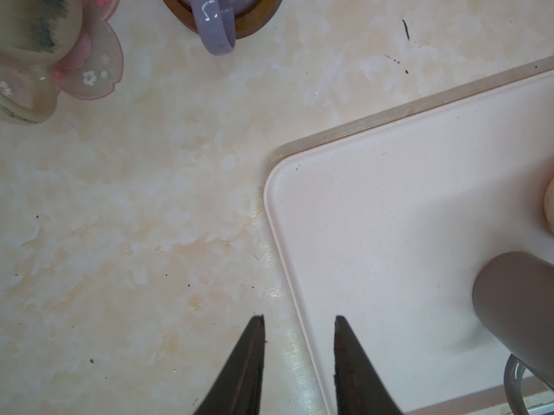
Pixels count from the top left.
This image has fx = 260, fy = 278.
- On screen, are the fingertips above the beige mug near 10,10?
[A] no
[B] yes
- A
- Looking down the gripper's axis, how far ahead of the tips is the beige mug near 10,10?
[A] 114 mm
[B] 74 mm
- A
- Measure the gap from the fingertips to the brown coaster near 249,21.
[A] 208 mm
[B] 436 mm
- A
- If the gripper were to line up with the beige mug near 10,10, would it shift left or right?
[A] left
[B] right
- A
